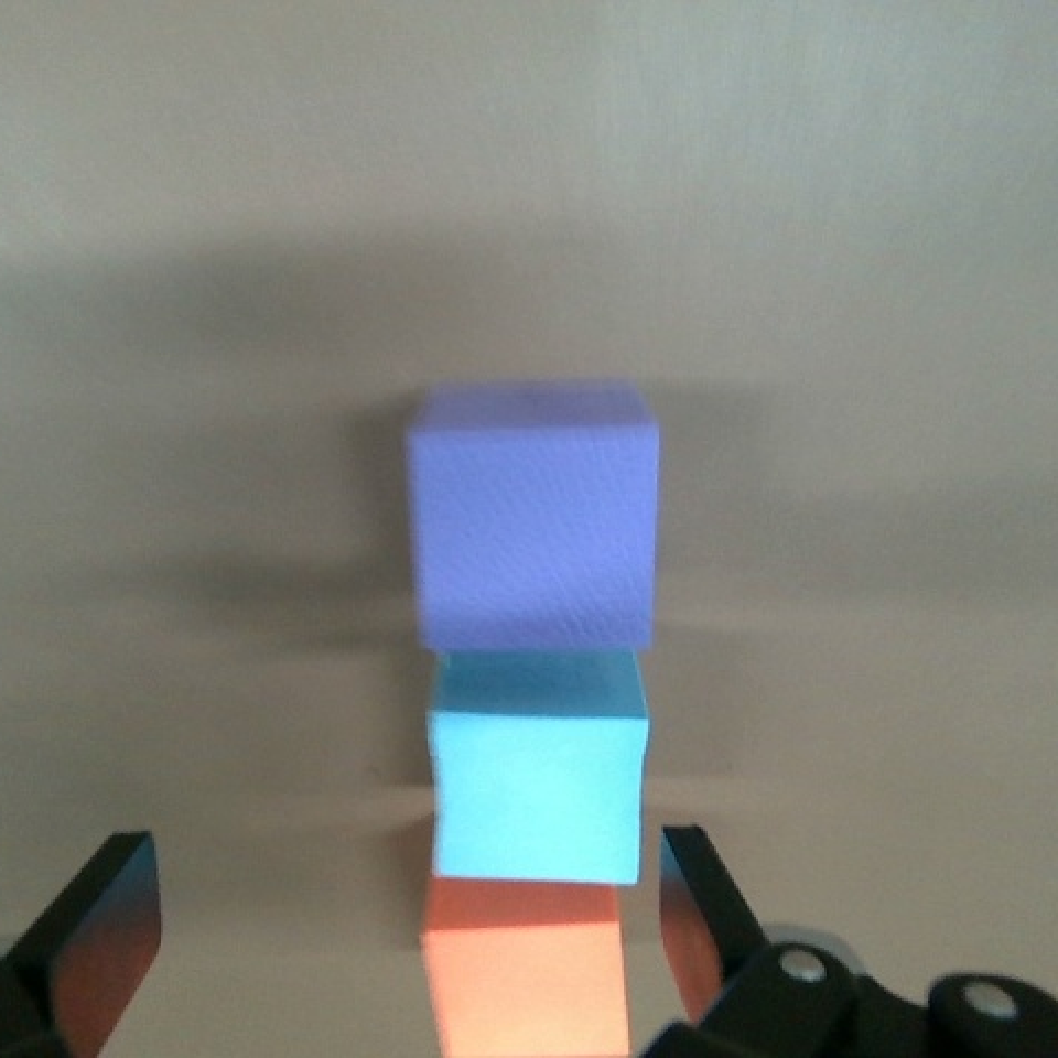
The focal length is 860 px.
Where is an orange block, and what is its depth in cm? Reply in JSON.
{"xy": [521, 957], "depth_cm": 28.0}
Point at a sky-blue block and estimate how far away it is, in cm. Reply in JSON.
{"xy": [536, 732], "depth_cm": 22.6}
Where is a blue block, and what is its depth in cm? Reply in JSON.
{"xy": [532, 472], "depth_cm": 21.8}
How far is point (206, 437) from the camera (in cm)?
28.4
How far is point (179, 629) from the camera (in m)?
0.311
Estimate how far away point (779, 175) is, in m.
0.243
